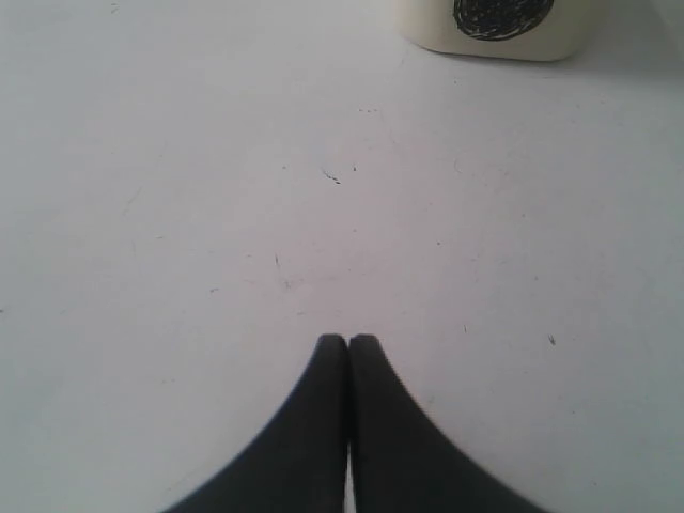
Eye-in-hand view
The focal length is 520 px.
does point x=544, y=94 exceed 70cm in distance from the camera no
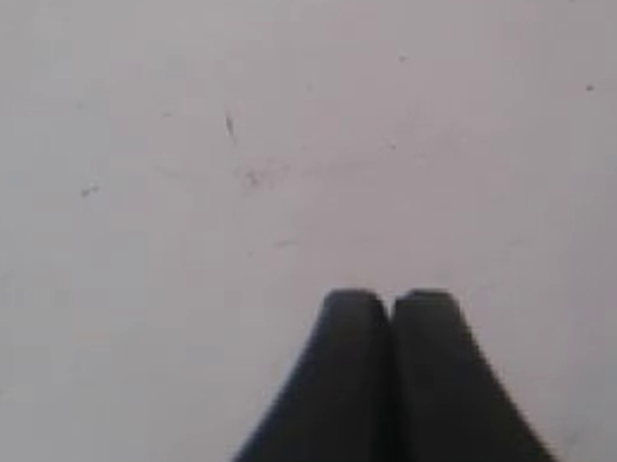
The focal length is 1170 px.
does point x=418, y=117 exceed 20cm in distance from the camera yes
